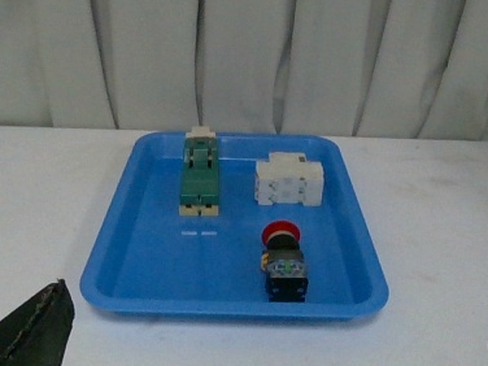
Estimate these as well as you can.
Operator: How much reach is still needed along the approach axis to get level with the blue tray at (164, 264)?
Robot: around 12.8 in
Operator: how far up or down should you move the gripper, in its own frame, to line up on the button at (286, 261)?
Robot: down 8.9 in
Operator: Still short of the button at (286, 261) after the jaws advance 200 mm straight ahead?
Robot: yes
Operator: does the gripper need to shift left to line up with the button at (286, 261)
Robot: no
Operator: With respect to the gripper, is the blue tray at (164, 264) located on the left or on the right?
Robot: left
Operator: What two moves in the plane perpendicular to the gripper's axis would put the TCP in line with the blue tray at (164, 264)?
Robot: left 2.8 in / down 10.2 in
